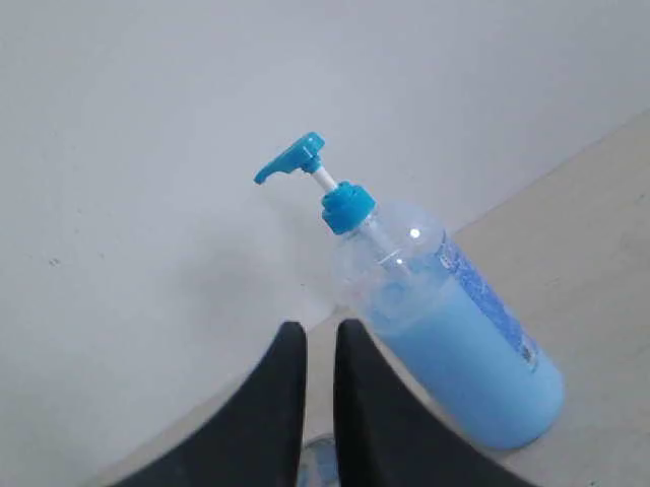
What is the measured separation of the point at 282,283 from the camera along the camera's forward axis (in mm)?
733

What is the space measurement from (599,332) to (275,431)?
0.39 m

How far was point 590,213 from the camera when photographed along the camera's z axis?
522 mm

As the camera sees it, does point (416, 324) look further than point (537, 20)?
No

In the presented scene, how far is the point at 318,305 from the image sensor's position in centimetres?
74.2

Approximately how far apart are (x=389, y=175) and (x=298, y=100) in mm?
152

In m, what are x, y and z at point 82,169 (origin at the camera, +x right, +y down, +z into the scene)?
(-0.327, -0.072, 0.685)

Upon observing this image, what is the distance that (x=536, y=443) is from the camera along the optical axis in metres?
0.35

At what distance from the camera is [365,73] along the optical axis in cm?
61.2

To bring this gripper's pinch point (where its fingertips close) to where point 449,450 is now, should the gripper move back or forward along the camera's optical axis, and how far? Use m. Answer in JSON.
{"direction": "back", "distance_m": 0.052}

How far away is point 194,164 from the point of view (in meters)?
0.67

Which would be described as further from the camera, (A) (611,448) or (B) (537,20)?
(B) (537,20)

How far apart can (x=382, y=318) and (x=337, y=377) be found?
24.8 centimetres

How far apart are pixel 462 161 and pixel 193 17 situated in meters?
0.38

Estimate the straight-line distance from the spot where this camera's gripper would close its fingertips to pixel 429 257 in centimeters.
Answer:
20.7

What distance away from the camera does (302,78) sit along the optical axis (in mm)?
619

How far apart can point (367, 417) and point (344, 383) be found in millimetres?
11

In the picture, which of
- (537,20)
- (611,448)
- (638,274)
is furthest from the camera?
(537,20)

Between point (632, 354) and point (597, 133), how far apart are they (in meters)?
0.36

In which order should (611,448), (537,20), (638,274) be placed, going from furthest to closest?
(537,20) > (638,274) > (611,448)

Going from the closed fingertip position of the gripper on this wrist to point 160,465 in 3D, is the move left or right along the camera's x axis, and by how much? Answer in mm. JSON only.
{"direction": "left", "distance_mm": 19}

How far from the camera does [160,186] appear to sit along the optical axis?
687mm

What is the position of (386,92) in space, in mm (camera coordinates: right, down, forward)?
(78, -161, 619)

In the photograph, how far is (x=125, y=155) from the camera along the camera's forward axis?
0.67m

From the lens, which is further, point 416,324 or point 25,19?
point 25,19

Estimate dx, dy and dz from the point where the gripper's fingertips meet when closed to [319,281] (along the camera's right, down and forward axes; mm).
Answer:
(-5, 53, 607)

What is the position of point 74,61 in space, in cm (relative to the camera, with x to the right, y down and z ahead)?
(-30.9, -20.1, 62.7)
